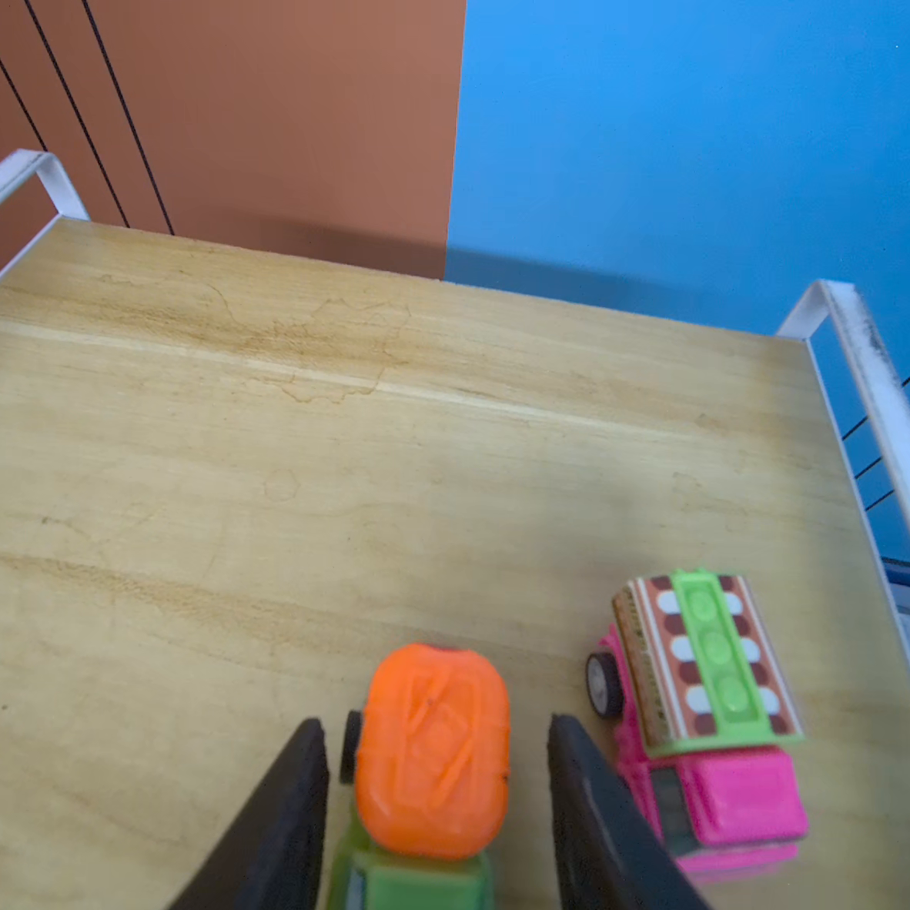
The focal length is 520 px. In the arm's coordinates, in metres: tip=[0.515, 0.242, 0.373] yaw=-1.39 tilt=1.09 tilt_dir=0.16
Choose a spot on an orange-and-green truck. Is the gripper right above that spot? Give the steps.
Orange-and-green truck: at (431, 751)
Where the gripper would land: (442, 746)
Offset right in the image ≈ -0.003 m
Offset up in the image ≈ -0.003 m
Image right, in the arm's axes = (cos(yaw), sin(yaw)) = (cos(-1.39), sin(-1.39)) = (0.180, -0.984)
Image up, in the arm's axes = (-sin(yaw), cos(yaw)) = (0.984, 0.180)
Move = offset right × image right + offset up × image up = -0.003 × (0.180, -0.984) + (-0.003) × (0.984, 0.180) = (-0.003, 0.002) m
Goal = tip + move = (0.515, 0.242) + (-0.003, 0.002) = (0.512, 0.244) m
Distance to move = √((-0.003)² + 0.002²) = 0.004 m
Lined up (within 0.02 m)? 0.004 < 0.02, so yes
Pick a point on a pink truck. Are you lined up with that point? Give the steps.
Pink truck: at (707, 718)
Where the gripper would land: (442, 746)
Offset right in the image ≈ 0.046 m
Offset up in the image ≈ 0.003 m
Image right, in the arm's axes = (cos(yaw), sin(yaw)) = (cos(-1.39), sin(-1.39)) = (0.180, -0.984)
Image up, in the arm's axes = (-sin(yaw), cos(yaw)) = (0.984, 0.180)
Move = offset right × image right + offset up × image up = 0.046 × (0.180, -0.984) + 0.003 × (0.984, 0.180) = (0.011, -0.045) m
Goal = tip + move = (0.515, 0.242) + (0.011, -0.045) = (0.526, 0.197) m
Distance to move = √(0.011² + (-0.045)²) = 0.046 m
Lined up (within 0.02 m)? 0.046 ≥ 0.02, so no
